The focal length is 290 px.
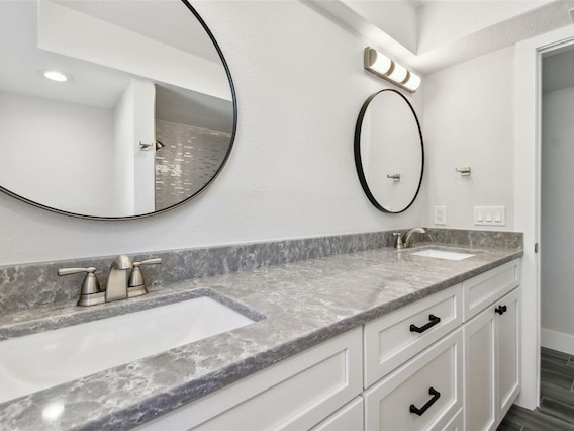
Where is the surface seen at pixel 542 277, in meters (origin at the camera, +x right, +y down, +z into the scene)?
(2.13, 0.52, 2.39)

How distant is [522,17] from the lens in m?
1.45

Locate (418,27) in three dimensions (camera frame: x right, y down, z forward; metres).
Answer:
(0.84, -1.19, 1.82)

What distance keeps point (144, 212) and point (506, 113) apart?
6.73ft

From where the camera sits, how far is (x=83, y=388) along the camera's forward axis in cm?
40

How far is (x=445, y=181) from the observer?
200 centimetres

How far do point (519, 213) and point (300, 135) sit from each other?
139 centimetres

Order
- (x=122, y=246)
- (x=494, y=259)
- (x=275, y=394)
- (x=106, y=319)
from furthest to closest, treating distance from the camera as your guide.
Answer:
(x=494, y=259), (x=122, y=246), (x=106, y=319), (x=275, y=394)

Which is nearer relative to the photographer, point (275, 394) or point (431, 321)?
point (275, 394)

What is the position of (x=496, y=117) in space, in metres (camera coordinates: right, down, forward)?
(1.30, -0.60, 1.77)

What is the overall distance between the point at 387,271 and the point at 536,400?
1414 millimetres

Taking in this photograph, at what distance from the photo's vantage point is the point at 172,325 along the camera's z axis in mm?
790

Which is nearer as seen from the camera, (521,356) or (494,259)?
(494,259)

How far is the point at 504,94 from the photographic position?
1.74 m

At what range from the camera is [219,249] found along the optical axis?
3.38ft

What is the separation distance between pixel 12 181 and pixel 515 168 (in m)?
2.25

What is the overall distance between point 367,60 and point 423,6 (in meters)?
0.62

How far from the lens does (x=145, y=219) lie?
90 centimetres

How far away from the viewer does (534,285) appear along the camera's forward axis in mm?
1601

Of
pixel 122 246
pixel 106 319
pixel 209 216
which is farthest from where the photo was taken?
pixel 209 216

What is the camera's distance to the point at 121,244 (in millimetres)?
856

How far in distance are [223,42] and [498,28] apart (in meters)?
1.50
